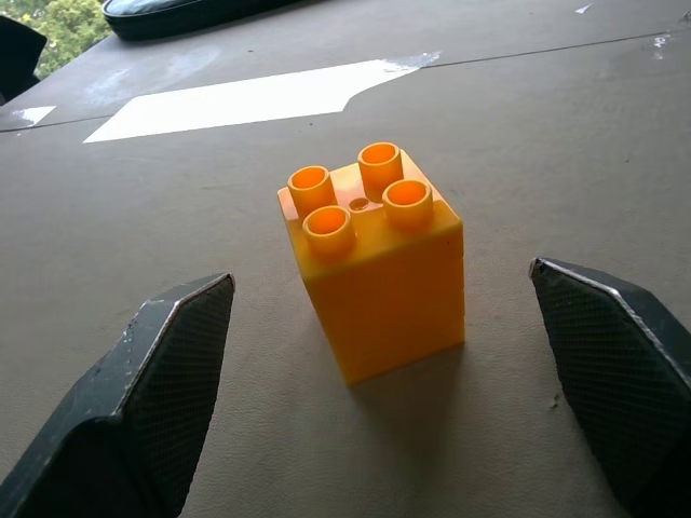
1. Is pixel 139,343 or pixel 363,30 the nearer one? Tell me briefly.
It's pixel 139,343.
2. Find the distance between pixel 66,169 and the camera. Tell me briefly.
Around 9.3 inches.
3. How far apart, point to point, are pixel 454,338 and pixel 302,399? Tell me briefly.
1.6 inches
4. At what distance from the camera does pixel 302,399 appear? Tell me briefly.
Close to 4.1 inches.
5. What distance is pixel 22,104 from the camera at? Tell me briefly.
13.8 inches or so.
